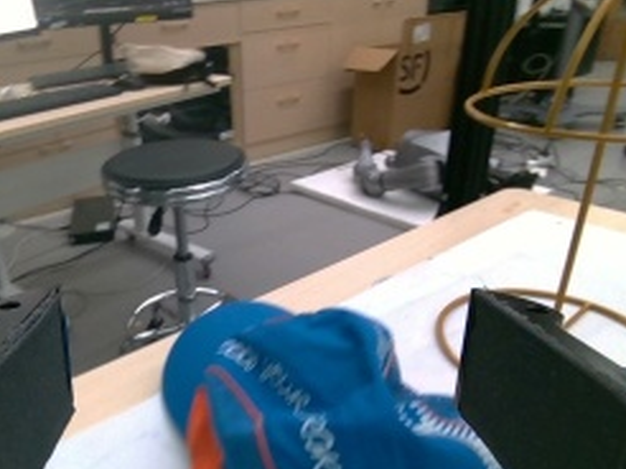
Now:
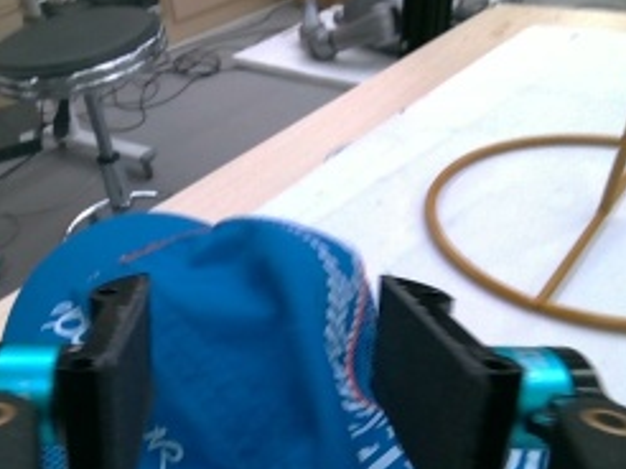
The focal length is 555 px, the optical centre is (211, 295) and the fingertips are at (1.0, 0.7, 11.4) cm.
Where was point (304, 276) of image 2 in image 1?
[367, 337]
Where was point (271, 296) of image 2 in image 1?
[353, 341]
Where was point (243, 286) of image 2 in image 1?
[337, 336]
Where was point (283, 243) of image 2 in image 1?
[361, 320]
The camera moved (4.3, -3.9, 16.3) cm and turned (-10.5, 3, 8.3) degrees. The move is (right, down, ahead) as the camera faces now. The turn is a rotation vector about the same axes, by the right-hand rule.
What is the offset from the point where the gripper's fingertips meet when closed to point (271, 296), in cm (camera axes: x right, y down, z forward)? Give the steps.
Same point in image 1: (353, 341)
Lens distortion: small
Corrected for the turn = (353, 341) rotated by (10.5, -3, -8.3) degrees = (321, 221)
Disparity in y = 221 − 296 = -75 px
Pixels from centre = 221 − 295 = -74 px
Depth = (focal length × move down − pixels from centre × move ahead) / disparity = (555 × (-3.9) − (-74) × 16.3) / (-75) = (-2164.5 − (-1206.2)) / (-75) = -958.3 / (-75) = 12.8 cm
Right of the camera = (x − centre x) × depth / focal length = (271 − 211) × 12.8 / 555 = 1.4 cm
Down from the camera = (y − centre y) × depth / focal length = (296 − 295) × 12.8 / 555 = 0.0 cm
From the fingertips = (right, down, depth) − fingertips = (1.4, 0.0, 12.8) − (1.0, 0.7, 11.4) = (0.4, -0.7, 1.4) cm
Is that point where the fingertips would close? maybe
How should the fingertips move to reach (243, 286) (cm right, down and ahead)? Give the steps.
Same point in image 1: (337, 336)
Lens distortion: small
Corrected for the turn = (337, 336) rotated by (10.5, -3, -8.3) degrees = (305, 218)
Disparity in y = 218 − 286 = -68 px
Pixels from centre = 218 − 295 = -77 px
Depth = (focal length × move down − pixels from centre × move ahead) / disparity = (555 × (-3.9) − (-77) × 16.3) / (-68) = (-2164.5 − (-1255.1)) / (-68) = -909.4 / (-68) = 13.4 cm
Right of the camera = (x − centre x) × depth / focal length = (243 − 211) × 13.4 / 555 = 0.8 cm
Down from the camera = (y − centre y) × depth / focal length = (286 − 295) × 13.4 / 555 = -0.2 cm
From the fingertips = (right, down, depth) − fingertips = (0.8, -0.2, 13.4) − (1.0, 0.7, 11.4) = (-0.2, -0.9, 2.0) cm
Is that point where the fingertips would close? no
